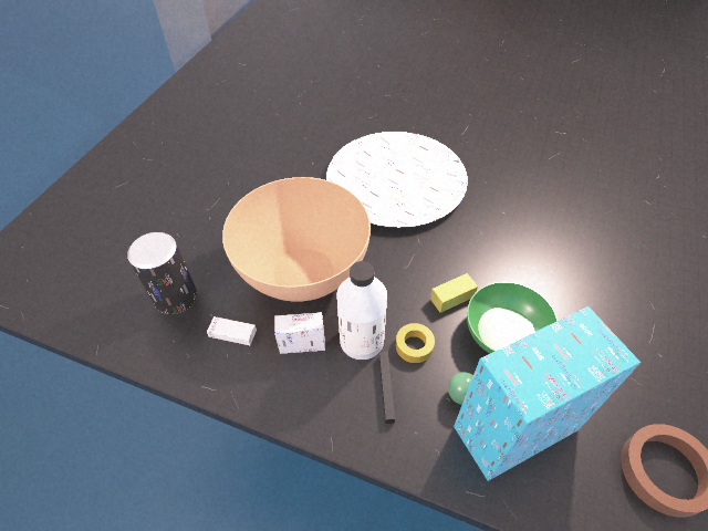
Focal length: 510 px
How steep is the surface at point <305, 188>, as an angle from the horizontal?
79 deg

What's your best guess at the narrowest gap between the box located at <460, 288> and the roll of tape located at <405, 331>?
4.4 centimeters

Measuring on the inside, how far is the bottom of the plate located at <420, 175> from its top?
1.6 centimeters

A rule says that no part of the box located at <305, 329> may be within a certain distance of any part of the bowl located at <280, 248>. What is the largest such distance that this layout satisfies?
2.0 centimeters

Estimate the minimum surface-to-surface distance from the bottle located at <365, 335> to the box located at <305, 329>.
2.2 centimeters

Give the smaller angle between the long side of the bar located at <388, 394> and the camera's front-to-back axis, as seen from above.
2 deg

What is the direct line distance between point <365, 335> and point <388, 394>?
8.5 centimeters

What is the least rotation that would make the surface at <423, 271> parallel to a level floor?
0 deg

